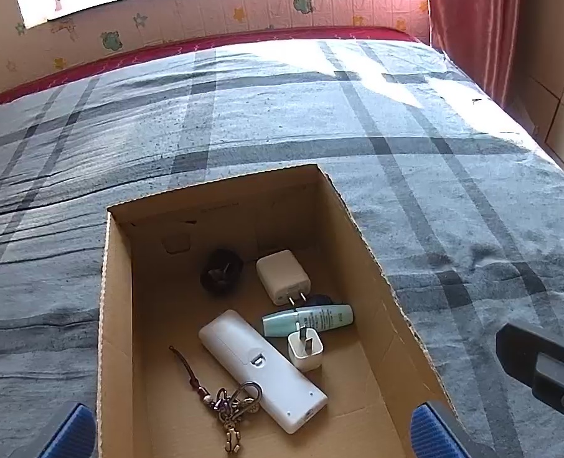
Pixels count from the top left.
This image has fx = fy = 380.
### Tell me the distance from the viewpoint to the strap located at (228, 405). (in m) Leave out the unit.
0.300

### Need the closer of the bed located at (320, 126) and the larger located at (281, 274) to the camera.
larger

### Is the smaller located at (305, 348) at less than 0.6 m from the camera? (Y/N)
Y

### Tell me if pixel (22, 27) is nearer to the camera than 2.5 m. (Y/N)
Y

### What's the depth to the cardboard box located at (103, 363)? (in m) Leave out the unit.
0.225

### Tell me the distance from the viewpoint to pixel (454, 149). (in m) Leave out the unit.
0.610

